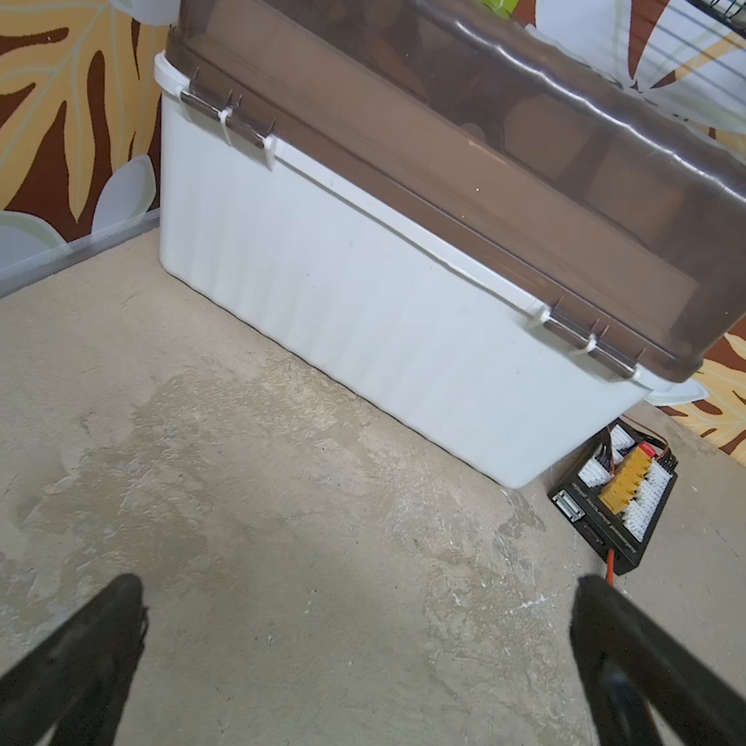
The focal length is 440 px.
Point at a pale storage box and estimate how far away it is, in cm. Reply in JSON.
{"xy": [432, 204], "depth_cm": 22.1}
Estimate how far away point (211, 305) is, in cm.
32.4
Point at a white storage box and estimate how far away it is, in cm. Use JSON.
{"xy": [307, 255], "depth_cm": 26.0}
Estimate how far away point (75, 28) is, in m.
0.275
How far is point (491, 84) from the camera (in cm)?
18.9
